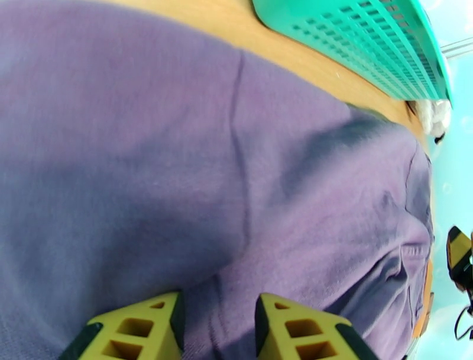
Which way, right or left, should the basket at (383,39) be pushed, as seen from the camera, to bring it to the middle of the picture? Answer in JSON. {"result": "left"}
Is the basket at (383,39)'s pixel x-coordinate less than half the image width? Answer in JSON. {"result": "no"}
